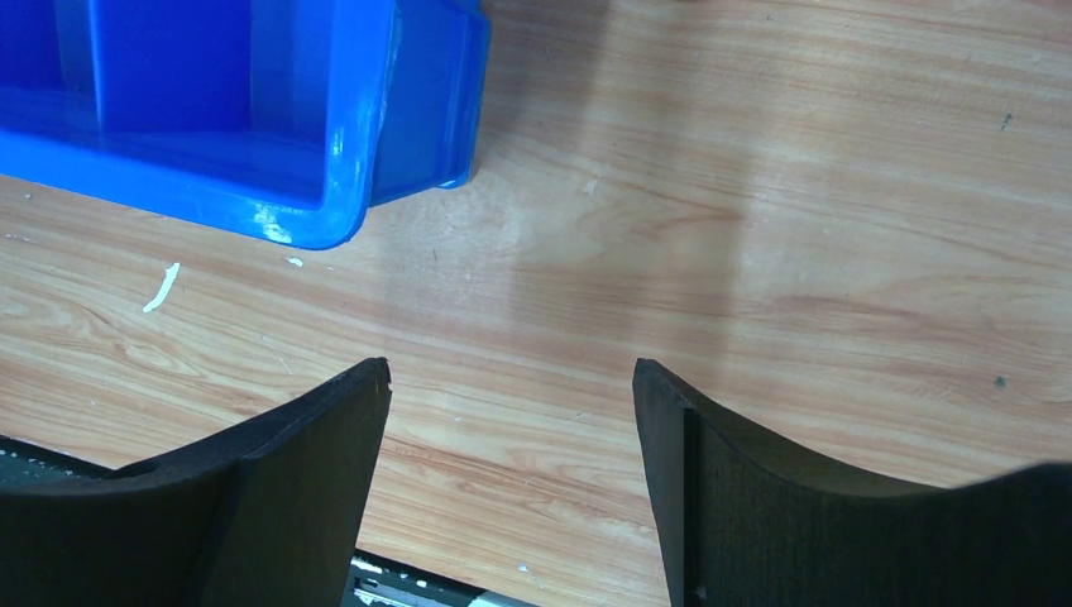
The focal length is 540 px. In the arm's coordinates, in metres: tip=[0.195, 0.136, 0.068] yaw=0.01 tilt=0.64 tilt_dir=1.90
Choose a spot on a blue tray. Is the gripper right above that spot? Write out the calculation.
Blue tray: at (250, 116)
Going straight down, the gripper lands at: (548, 315)
Error right in the image ≈ -0.109 m
Error up in the image ≈ 0.071 m
Image right, in the arm's axes = (cos(yaw), sin(yaw)) = (cos(0.01), sin(0.01)) = (1.000, 0.010)
Image up, in the arm's axes = (-sin(yaw), cos(yaw)) = (-0.010, 1.000)
Move = error right × image right + error up × image up = -0.109 × (1.000, 0.010) + 0.071 × (-0.010, 1.000) = (-0.110, 0.070) m
Goal = tip + move = (0.195, 0.136) + (-0.110, 0.070) = (0.085, 0.206) m
Length of the move = √((-0.110)² + 0.070²) = 0.130 m
Lined up (within 0.02 m)? 0.130 ≥ 0.02, so no
